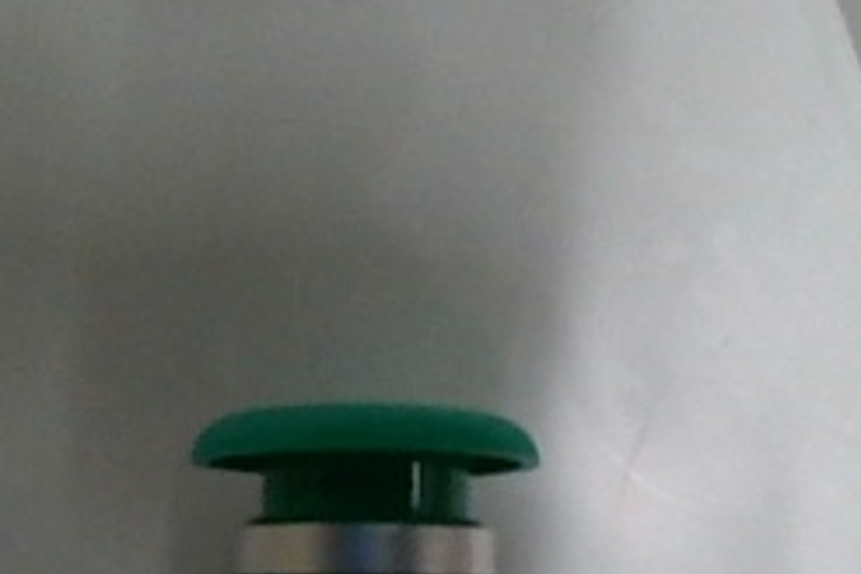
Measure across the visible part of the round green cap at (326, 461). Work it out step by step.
Actual size: about 3.8 cm
Edge pixels: (193, 459), (529, 465)
Size in the image = sqrt((529 - 193)^2 + (465 - 459)^2) = 336 px
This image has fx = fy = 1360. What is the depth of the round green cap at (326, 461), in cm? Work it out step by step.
Depth = focal length * actual size / size in the image = 1360 * 3.8 / 336 = 15.4 cm
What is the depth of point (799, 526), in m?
0.209
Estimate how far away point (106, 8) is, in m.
0.197
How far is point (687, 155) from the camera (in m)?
0.205
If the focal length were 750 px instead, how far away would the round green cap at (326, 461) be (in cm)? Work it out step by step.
Depth = focal length * actual size / size in the image = 750 * 3.8 / 336 = 8.5 cm
